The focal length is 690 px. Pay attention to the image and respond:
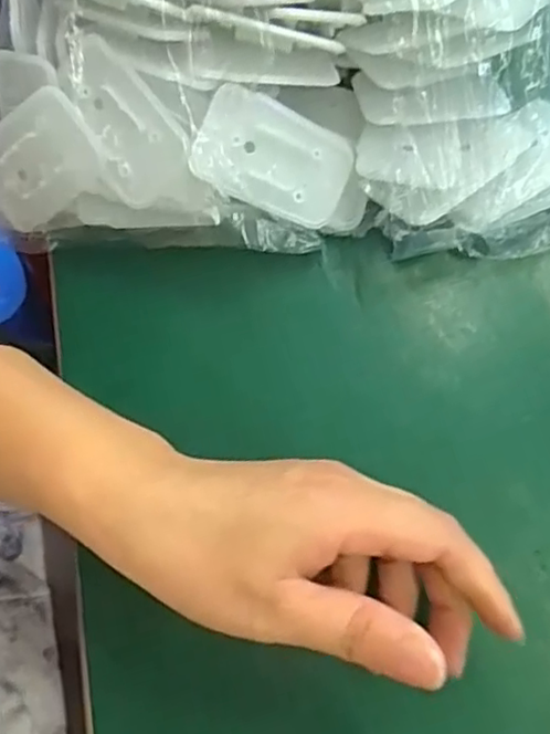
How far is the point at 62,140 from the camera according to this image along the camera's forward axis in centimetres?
28.8

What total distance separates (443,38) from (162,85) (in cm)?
12.0

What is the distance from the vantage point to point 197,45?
289mm

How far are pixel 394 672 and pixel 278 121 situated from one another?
0.708 ft

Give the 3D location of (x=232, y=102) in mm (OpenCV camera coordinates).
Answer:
(-19, -114, 287)

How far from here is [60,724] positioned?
1.142 feet

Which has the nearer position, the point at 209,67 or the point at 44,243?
the point at 209,67

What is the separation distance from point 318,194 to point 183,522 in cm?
15.8

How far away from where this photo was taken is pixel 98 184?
298mm

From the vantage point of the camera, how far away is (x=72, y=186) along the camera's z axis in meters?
0.30

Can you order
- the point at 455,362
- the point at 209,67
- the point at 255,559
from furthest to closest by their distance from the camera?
the point at 455,362
the point at 209,67
the point at 255,559

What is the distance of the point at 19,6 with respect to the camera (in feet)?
1.00

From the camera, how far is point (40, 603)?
1.249 feet

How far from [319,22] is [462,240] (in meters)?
0.11

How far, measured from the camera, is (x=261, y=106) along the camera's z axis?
29.0 cm

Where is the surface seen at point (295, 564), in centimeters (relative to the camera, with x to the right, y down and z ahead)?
(0.6, 6.1, 22.5)

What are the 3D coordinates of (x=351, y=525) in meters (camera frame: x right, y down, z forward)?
(0.024, 0.049, 0.227)

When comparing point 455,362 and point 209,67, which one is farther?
point 455,362

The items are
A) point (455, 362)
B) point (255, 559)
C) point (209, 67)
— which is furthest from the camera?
point (455, 362)

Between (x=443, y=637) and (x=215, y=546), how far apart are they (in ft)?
0.33

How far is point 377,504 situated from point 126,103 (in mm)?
189

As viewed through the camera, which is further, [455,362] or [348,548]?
[455,362]

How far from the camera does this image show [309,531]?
225 millimetres
